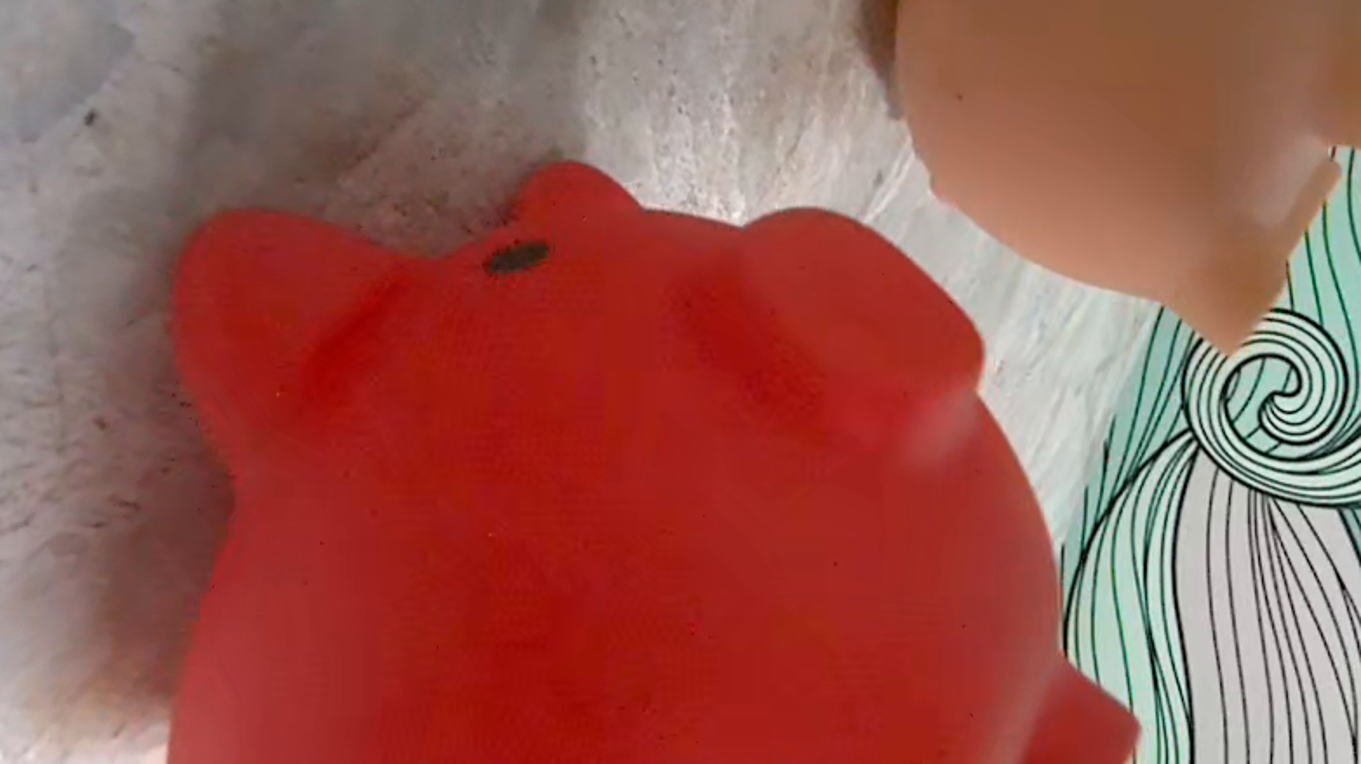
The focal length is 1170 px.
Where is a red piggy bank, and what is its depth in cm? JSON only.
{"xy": [629, 686], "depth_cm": 10.7}
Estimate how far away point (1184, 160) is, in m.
0.215
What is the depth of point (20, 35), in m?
0.114
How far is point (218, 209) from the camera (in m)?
0.140
